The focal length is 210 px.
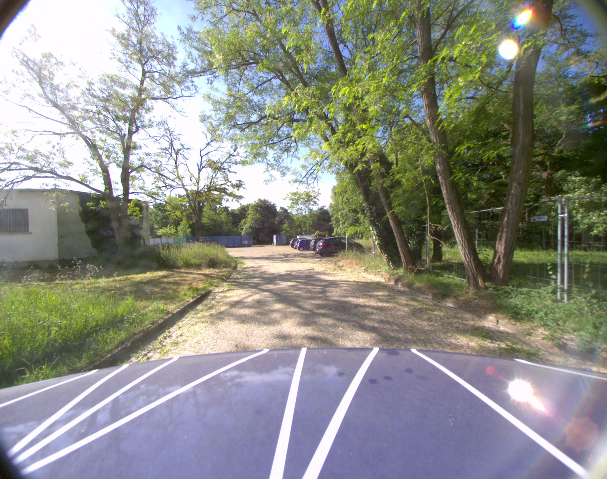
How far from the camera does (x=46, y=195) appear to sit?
996cm

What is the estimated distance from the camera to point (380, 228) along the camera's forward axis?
8.28 meters

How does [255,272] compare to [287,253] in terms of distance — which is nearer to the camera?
[255,272]

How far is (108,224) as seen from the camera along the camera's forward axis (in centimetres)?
1606

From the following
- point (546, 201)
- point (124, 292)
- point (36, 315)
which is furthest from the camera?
point (546, 201)

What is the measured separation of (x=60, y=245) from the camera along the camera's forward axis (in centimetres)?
1223

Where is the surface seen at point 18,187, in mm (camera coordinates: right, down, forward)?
(-14148, -2679, 10553)

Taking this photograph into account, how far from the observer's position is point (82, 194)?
1356cm

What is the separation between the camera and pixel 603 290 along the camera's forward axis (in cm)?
514

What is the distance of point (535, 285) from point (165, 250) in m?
16.7

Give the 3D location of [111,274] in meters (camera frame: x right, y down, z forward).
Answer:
(-10.30, 1.72, 11.36)

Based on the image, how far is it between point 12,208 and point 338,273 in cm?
1795

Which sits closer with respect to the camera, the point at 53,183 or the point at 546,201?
the point at 53,183

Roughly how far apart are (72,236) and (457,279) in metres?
20.0

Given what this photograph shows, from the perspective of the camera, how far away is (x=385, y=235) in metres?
8.19

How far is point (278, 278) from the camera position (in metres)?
9.44

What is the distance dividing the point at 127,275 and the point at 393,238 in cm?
1256

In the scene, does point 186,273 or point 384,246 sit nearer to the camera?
point 384,246

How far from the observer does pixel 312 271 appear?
10.8m

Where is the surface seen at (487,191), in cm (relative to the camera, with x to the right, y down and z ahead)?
(722, -200, 841)

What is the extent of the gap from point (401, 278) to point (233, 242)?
44.5 meters

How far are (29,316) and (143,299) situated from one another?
2897 millimetres

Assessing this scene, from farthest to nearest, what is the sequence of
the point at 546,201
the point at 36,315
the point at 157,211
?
the point at 157,211, the point at 546,201, the point at 36,315
